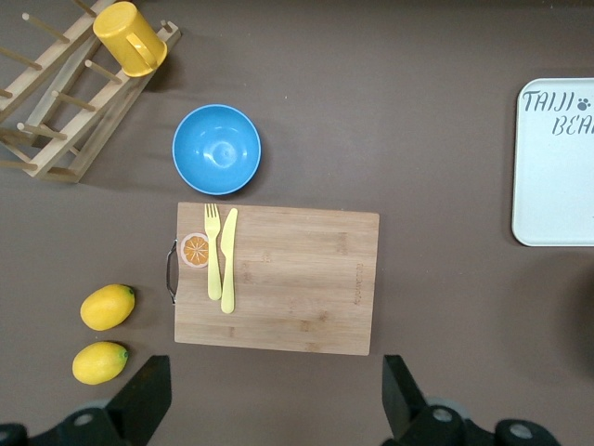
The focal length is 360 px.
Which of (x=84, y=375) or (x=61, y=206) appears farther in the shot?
(x=61, y=206)

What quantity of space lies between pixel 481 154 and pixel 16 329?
842mm

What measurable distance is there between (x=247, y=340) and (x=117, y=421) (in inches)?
19.91

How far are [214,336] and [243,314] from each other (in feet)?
0.21

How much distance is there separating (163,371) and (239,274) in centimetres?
45.0

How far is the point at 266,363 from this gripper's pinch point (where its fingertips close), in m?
0.48

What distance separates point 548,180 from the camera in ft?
1.88

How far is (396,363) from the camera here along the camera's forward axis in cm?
13.7

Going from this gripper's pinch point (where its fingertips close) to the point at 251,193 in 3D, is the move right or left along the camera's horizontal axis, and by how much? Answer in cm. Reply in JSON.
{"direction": "left", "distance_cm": 7.0}

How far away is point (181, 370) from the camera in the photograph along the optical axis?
0.62 metres

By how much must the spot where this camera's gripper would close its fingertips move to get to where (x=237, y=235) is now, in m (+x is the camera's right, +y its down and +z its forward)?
(-0.092, -0.048, 0.422)

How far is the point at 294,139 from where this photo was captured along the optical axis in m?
0.58

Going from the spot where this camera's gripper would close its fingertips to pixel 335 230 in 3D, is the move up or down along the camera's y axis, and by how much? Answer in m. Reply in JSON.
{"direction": "up", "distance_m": 0.056}

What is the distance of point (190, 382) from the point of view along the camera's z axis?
24.39 inches

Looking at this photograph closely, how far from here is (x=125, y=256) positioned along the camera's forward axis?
60.7 centimetres

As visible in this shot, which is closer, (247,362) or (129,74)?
(129,74)

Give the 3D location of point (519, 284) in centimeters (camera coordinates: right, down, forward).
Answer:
(36.2, 9.6, 59.0)

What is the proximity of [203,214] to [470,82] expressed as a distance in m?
0.48

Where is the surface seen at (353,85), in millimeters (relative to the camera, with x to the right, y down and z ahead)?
(85, -227, 575)

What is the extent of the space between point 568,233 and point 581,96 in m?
0.22

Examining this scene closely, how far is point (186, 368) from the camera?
618 millimetres

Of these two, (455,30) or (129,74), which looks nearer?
(129,74)

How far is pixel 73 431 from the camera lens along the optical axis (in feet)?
0.32

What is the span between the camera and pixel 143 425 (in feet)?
0.41

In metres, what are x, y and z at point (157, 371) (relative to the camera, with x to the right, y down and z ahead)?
(-0.054, 0.055, 0.136)
